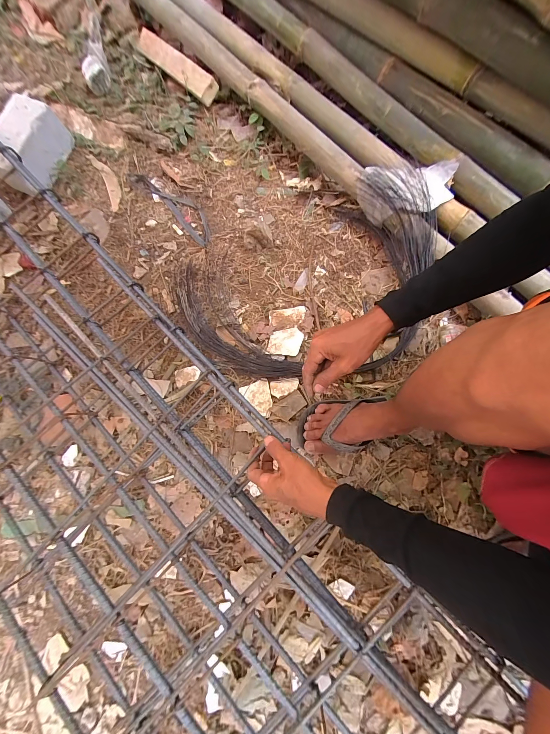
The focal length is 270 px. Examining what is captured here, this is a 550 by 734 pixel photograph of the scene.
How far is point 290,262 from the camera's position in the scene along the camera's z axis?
68.2 centimetres

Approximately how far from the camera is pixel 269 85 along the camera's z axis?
67.0 centimetres

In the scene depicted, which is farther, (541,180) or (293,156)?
(293,156)

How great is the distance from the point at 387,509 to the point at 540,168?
703mm

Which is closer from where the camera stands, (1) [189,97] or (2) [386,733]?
(2) [386,733]

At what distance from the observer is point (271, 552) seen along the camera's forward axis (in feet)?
1.368

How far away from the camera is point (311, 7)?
610 mm

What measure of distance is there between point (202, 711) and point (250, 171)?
1.158 metres

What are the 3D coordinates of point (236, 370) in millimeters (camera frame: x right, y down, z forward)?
(-88, 9, 629)

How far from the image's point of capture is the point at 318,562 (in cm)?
53.8

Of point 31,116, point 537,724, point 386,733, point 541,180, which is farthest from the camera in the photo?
point 31,116

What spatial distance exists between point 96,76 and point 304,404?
39.27 inches

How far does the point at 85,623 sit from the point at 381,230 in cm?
101.8

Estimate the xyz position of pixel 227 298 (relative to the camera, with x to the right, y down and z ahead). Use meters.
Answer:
(-0.116, -0.166, 0.663)

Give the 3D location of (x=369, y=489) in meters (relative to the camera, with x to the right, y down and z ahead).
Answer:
(0.199, 0.259, 0.577)

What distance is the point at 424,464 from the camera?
590 mm

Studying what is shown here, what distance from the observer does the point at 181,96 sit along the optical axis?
0.722m

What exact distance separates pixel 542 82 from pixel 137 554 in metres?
1.131

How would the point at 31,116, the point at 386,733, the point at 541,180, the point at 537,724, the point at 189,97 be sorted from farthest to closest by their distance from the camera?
the point at 189,97
the point at 31,116
the point at 541,180
the point at 386,733
the point at 537,724

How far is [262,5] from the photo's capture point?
0.654 m

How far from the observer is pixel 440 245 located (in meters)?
0.585

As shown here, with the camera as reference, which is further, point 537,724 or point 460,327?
point 460,327

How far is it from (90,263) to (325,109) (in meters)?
0.681
